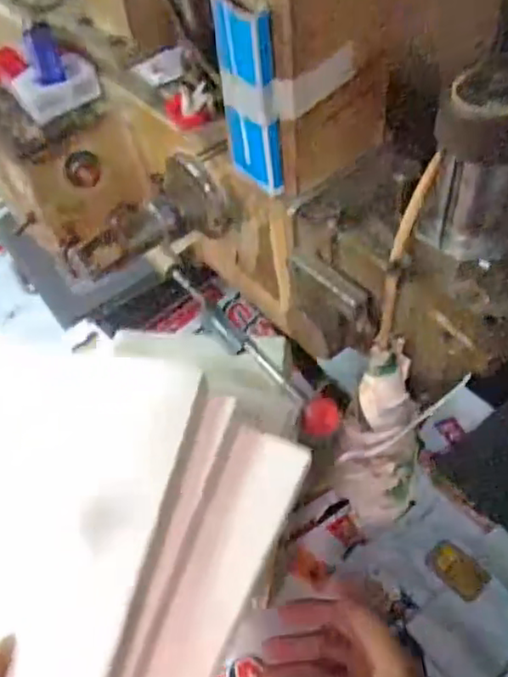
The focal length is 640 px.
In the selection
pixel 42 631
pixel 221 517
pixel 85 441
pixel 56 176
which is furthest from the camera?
pixel 85 441

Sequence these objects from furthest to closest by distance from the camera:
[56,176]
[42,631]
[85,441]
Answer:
1. [85,441]
2. [42,631]
3. [56,176]

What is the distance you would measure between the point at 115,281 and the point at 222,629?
1.387 ft

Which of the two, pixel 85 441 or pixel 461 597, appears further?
pixel 85 441

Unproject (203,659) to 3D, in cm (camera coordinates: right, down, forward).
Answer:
(-2.7, 17.4, 34.5)

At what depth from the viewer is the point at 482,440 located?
65.5 centimetres

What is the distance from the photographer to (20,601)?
67.7 cm

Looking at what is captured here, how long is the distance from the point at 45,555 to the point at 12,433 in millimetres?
144

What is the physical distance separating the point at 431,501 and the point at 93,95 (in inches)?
18.65

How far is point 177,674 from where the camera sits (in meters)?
0.339

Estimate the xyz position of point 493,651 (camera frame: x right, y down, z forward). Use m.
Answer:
(0.200, 0.262, 0.530)

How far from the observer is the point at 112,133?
521 mm

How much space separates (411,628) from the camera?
0.547 meters

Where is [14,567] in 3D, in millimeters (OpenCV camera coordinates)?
(-259, 248, 690)

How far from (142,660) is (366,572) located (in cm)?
30.2

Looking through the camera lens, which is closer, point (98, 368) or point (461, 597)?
point (461, 597)

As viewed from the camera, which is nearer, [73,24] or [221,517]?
[221,517]

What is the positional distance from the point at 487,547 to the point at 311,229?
355 millimetres

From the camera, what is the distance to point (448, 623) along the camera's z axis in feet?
1.792

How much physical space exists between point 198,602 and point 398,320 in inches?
8.04

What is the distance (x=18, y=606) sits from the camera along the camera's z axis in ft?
2.217

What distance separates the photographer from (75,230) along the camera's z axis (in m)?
0.552

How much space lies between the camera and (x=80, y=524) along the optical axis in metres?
0.721
